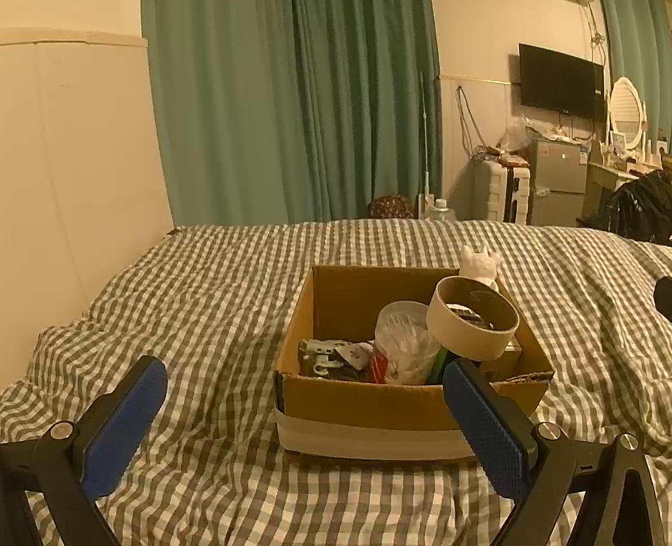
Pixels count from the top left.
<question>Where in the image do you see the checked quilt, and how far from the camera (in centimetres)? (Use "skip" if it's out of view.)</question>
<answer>(219, 507), 22.6 centimeters</answer>
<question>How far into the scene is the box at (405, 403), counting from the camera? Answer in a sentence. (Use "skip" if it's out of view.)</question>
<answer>The photo places the box at (405, 403) at a depth of 21.8 centimeters.</answer>
